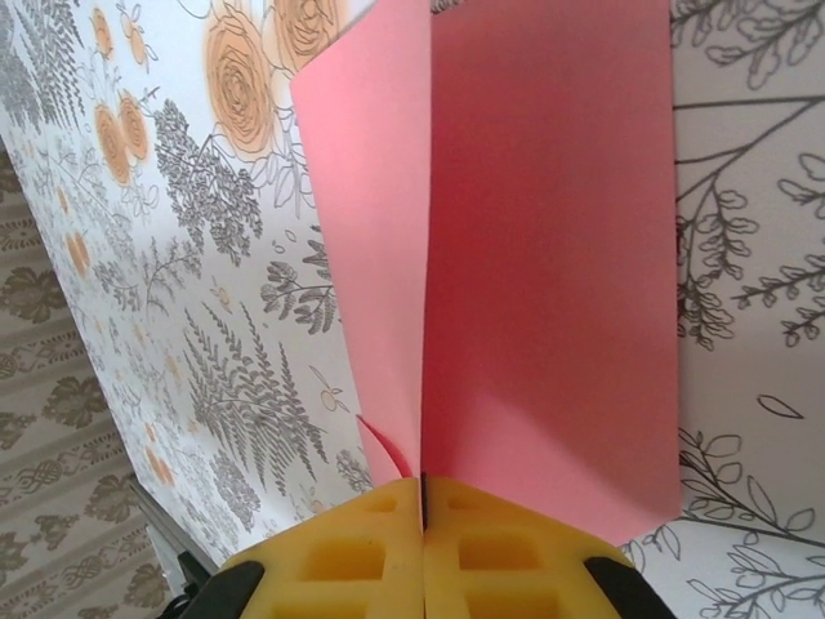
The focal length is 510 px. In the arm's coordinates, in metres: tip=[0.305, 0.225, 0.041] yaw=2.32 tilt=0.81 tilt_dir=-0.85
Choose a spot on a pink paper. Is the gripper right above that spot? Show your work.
Pink paper: at (551, 334)
Going straight down, the gripper lands at: (517, 430)
Error right in the image ≈ 0.006 m
Error up in the image ≈ 0.026 m
Image right, in the arm's axes = (cos(yaw), sin(yaw)) = (cos(2.32), sin(2.32)) = (-0.681, 0.732)
Image up, in the arm's axes = (-sin(yaw), cos(yaw)) = (-0.732, -0.681)
Move = error right × image right + error up × image up = 0.006 × (-0.681, 0.732) + 0.026 × (-0.732, -0.681) = (-0.023, -0.013) m
Target = tip + move = (0.305, 0.225) + (-0.023, -0.013) = (0.282, 0.212) m
Distance to move = √((-0.023)² + (-0.013)²) = 0.026 m
Lined up (within 0.02 m)? 0.026 ≥ 0.02, so no
